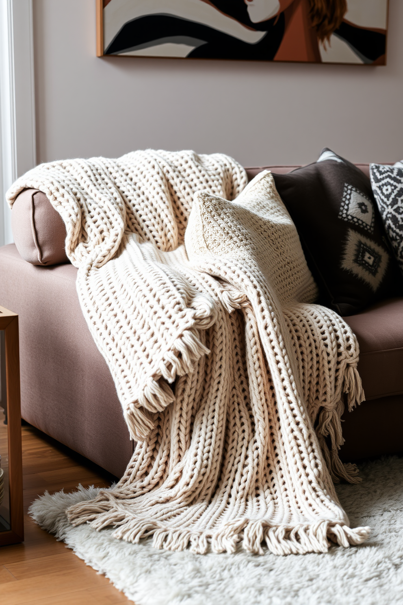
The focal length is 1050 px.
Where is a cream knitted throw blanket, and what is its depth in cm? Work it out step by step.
Pixel: (209, 353)
Endpoints: (137, 153), (279, 552)
Span in pixels = √((279 - 137)² + (552 - 153)²) = 424 px
Physical span ≈ 115.0 cm
Distance from the camera = focal length · physical span / span in pixels = 1050 · 115.0 / 424 = 284.8 cm
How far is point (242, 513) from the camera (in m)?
2.705
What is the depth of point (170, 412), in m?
2.800
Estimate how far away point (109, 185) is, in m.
3.303
